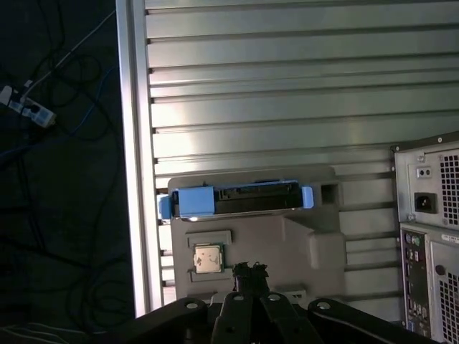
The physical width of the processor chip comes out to 3.3 centimeters.
